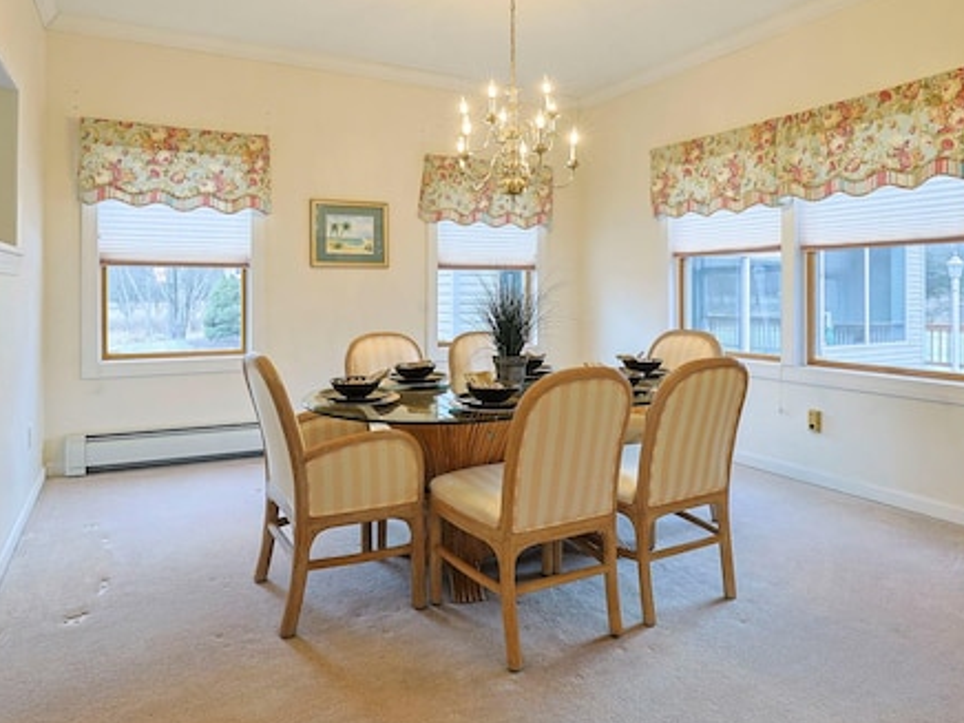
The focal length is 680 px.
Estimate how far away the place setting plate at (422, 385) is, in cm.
308.4
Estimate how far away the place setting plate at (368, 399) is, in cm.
264.6
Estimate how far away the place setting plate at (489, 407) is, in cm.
248.8
